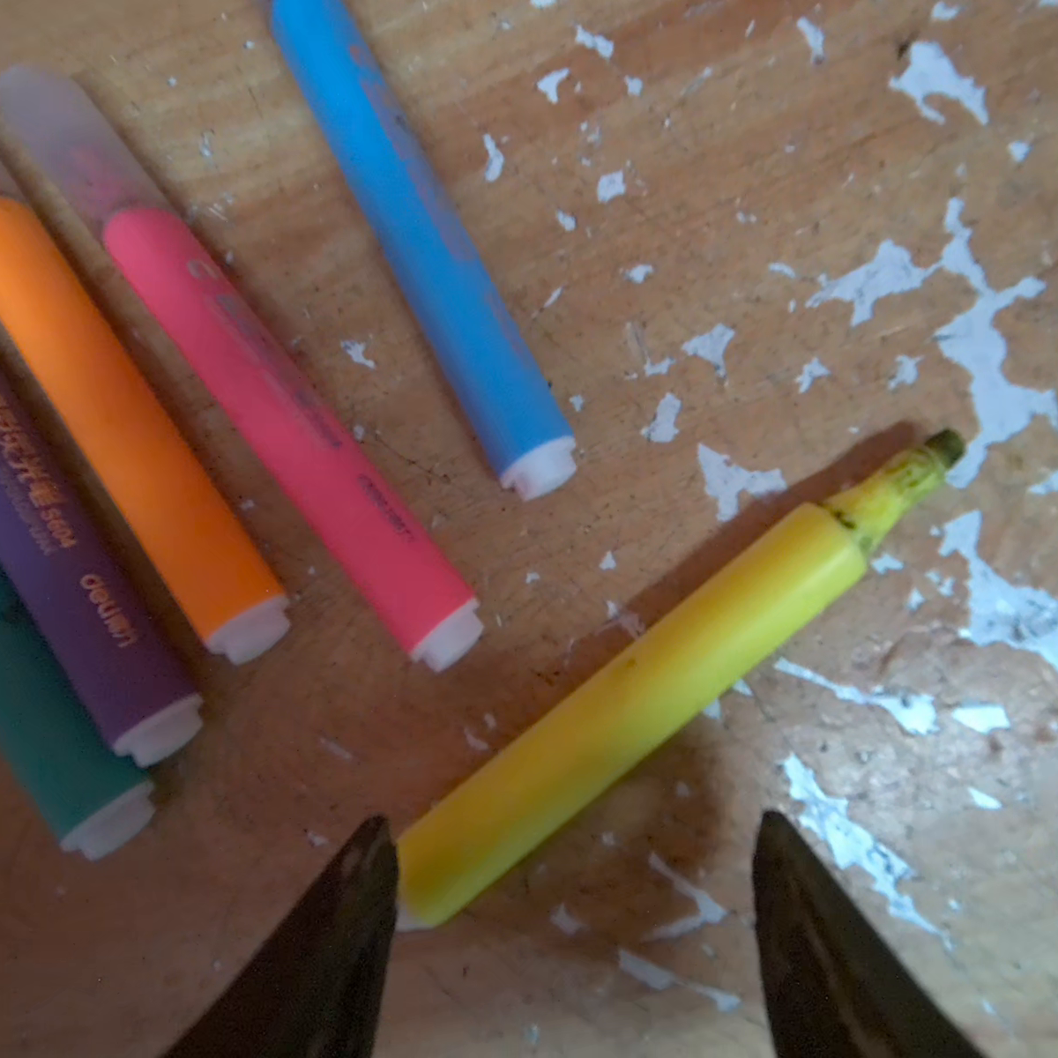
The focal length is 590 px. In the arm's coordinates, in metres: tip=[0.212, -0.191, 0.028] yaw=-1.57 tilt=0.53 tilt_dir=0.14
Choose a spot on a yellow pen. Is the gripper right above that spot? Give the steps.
Yellow pen: at (797, 567)
Where the gripper would land: (560, 828)
Gap right in the picture ≈ 0.040 m
Gap up in the picture ≈ 0.041 m
Picture right, in the arm's axes = (cos(yaw), sin(yaw)) = (cos(-1.57), sin(-1.57)) = (0.001, -1.000)
Picture up, in the arm's axes = (-sin(yaw), cos(yaw)) = (1.000, 0.001)
Move = gap right * picture right + gap up * picture up = 0.040 * (0.001, -1.000) + 0.041 * (1.000, 0.001) = (0.041, -0.040) m
New position = tip + move = (0.212, -0.191) + (0.041, -0.040) = (0.253, -0.231) m
Distance to move = sqrt(0.041^2 + (-0.040)^2) = 0.057 m
Lined up (within 0.02 m)? 0.057 >= 0.02, so no
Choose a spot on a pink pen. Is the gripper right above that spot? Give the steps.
Pink pen: at (409, 582)
Where the gripper would land: (560, 828)
Gap right in the picture ≈ -0.025 m
Gap up in the picture ≈ 0.039 m
Picture right, in the arm's axes = (cos(yaw), sin(yaw)) = (cos(-1.57), sin(-1.57)) = (0.001, -1.000)
Picture up, in the arm's axes = (-sin(yaw), cos(yaw)) = (1.000, 0.001)
Move = gap right * picture right + gap up * picture up = -0.025 * (0.001, -1.000) + 0.039 * (1.000, 0.001) = (0.039, 0.025) m
New position = tip + move = (0.212, -0.191) + (0.039, 0.025) = (0.251, -0.166) m
Distance to move = sqrt(0.039^2 + 0.025^2) = 0.046 m
Lined up (within 0.02 m)? 0.046 >= 0.02, so no
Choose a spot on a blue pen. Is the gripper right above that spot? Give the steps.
Blue pen: at (456, 302)
Where the gripper would land: (560, 828)
Gap right in the picture ≈ -0.017 m
Gap up in the picture ≈ 0.085 m
Picture right, in the arm's axes = (cos(yaw), sin(yaw)) = (cos(-1.57), sin(-1.57)) = (0.001, -1.000)
Picture up, in the arm's axes = (-sin(yaw), cos(yaw)) = (1.000, 0.001)
Move = gap right * picture right + gap up * picture up = -0.017 * (0.001, -1.000) + 0.085 * (1.000, 0.001) = (0.085, 0.017) m
New position = tip + move = (0.212, -0.191) + (0.085, 0.017) = (0.297, -0.174) m
Distance to move = sqrt(0.085^2 + 0.017^2) = 0.087 m
Lined up (within 0.02 m)? 0.087 >= 0.02, so no
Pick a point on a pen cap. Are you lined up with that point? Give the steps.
Pen cap: at (56, 122)
Where the gripper would land: (560, 828)
Gap right in the picture ≈ -0.103 m
Gap up in the picture ≈ 0.127 m
Picture right, in the arm's axes = (cos(yaw), sin(yaw)) = (cos(-1.57), sin(-1.57)) = (0.001, -1.000)
Picture up, in the arm's axes = (-sin(yaw), cos(yaw)) = (1.000, 0.001)
Move = gap right * picture right + gap up * picture up = -0.103 * (0.001, -1.000) + 0.127 * (1.000, 0.001) = (0.127, 0.103) m
New position = tip + move = (0.212, -0.191) + (0.127, 0.103) = (0.339, -0.088) m
Distance to move = sqrt(0.127^2 + 0.103^2) = 0.164 m
Lined up (within 0.02 m)? 0.164 >= 0.02, so no
